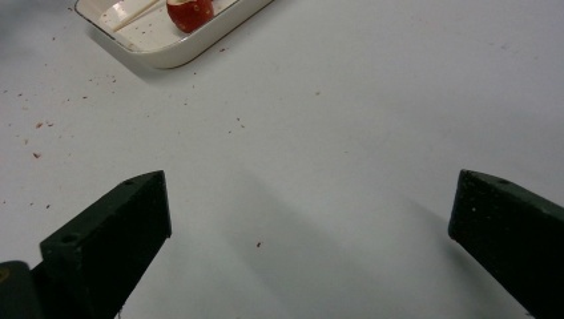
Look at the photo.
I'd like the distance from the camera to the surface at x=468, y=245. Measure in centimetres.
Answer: Around 8.0 cm.
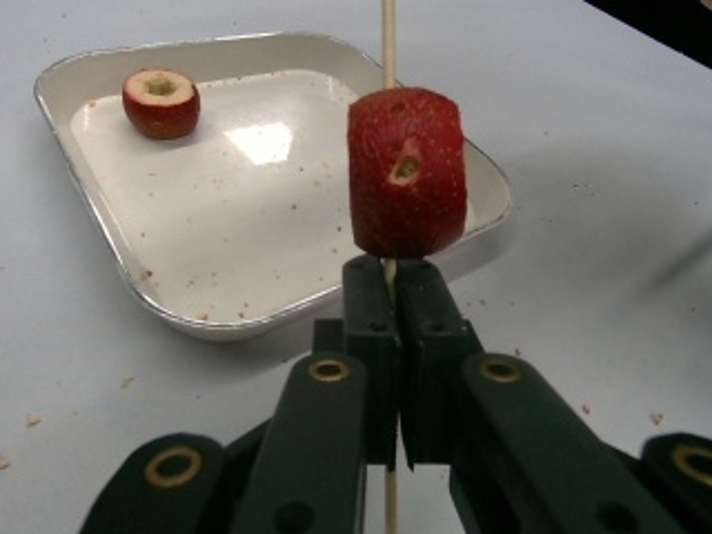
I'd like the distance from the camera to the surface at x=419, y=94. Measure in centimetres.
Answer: Around 8.7 cm.
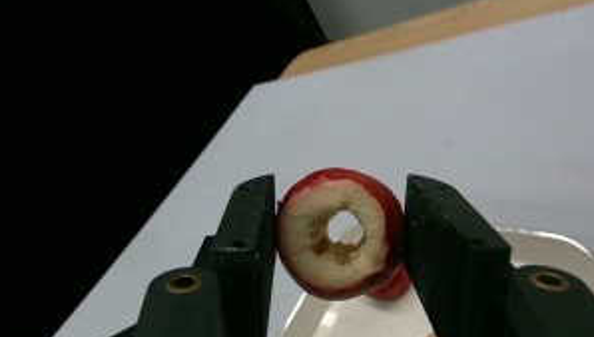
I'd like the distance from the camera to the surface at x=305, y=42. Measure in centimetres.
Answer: Around 150.0 cm.
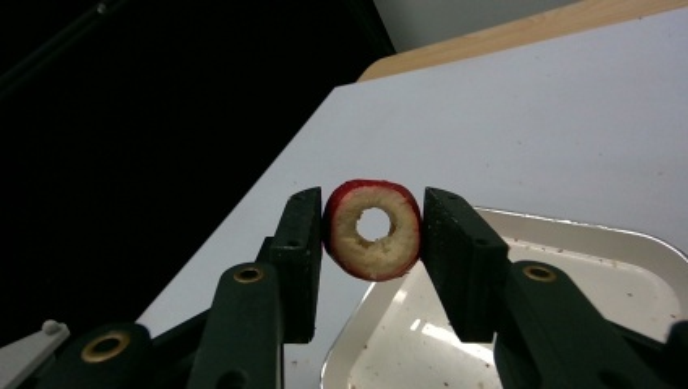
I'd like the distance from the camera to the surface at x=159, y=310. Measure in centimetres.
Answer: Around 43.8 cm.
